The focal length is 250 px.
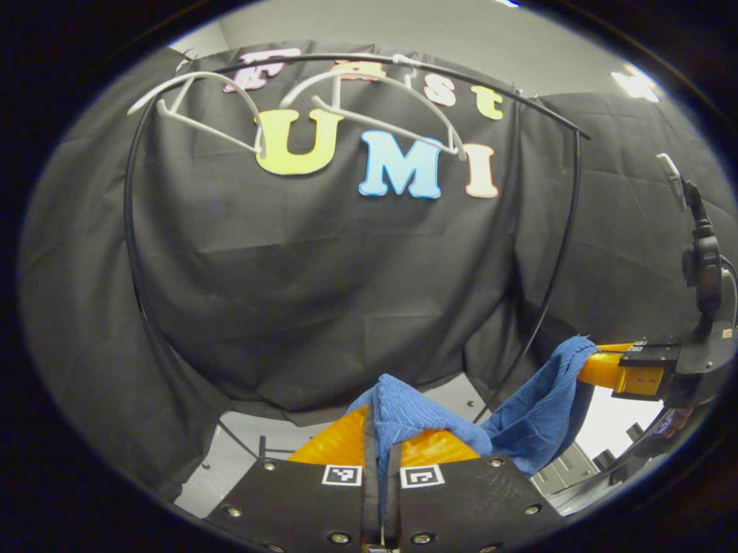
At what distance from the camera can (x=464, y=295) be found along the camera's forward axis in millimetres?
1127

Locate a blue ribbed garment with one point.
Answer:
[536,407]

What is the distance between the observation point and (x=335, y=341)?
977mm

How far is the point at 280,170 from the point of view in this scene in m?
0.75

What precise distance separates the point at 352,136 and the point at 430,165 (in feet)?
1.15

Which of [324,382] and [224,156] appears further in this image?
[324,382]

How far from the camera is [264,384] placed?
3.201 ft

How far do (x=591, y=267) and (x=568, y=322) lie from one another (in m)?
0.30

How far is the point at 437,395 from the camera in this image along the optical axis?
3.894 ft

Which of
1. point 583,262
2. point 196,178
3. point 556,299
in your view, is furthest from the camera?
point 556,299

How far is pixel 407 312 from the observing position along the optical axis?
104.2 cm

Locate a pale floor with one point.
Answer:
[237, 453]

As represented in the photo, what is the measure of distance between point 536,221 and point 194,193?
144.5 cm

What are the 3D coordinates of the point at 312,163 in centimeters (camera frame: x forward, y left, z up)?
(78.6, 20.9, 46.2)

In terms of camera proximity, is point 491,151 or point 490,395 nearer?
point 491,151

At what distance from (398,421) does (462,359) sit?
1.41m

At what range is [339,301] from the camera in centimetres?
94.2

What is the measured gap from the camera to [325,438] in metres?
0.09

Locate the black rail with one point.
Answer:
(377, 58)

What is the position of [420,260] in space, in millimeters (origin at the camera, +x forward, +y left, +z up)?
(1013, -215, 76)
